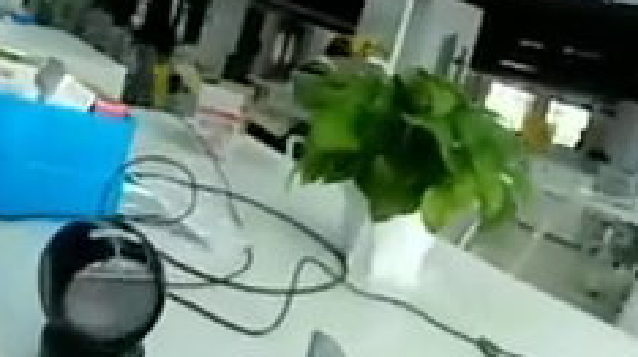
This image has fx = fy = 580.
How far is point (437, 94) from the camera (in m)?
0.784
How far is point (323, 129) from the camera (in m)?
0.770
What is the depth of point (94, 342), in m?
0.338
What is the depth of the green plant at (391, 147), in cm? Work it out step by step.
Real size ≈ 30.9 cm
Endpoints: (305, 139), (525, 160)
Size in the image = √((525 − 305)² + (160 − 139)²) = 221 px
Depth = focal length × real size ÷ size in the image = 580 × 30.9 ÷ 221 = 81.1 cm
